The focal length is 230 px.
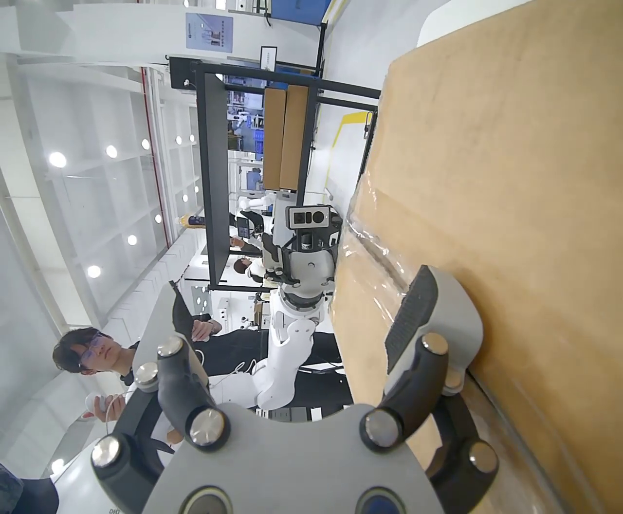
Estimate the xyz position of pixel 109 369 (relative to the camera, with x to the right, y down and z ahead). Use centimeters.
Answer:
(-76.4, 45.1, 86.3)

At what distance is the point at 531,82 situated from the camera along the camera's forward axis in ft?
0.232

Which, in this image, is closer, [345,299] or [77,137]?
[345,299]

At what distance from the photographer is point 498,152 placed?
0.279ft

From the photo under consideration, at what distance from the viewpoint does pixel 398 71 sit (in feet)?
0.512

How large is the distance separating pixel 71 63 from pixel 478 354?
5016 mm

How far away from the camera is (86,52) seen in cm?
276.8

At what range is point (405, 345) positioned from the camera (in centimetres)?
7.8

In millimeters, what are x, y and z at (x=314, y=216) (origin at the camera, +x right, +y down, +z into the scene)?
(8, -50, 349)

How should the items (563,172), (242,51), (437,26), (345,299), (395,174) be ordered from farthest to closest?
1. (242,51)
2. (437,26)
3. (345,299)
4. (395,174)
5. (563,172)

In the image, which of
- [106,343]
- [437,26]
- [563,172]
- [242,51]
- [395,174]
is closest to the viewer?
[563,172]

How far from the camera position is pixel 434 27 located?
14.14 inches

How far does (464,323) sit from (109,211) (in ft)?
16.719

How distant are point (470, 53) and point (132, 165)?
553.4 centimetres

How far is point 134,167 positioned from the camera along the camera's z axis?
4.293 m

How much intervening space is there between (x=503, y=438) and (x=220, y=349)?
36.67 inches

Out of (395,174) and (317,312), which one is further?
(317,312)

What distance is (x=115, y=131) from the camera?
12.622 ft

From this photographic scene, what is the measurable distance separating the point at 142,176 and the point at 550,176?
565.9 cm

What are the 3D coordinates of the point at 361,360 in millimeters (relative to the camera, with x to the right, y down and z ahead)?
(42, 87, 188)

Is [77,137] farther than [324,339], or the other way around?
[77,137]

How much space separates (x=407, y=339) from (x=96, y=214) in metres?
4.903

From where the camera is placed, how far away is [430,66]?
123mm
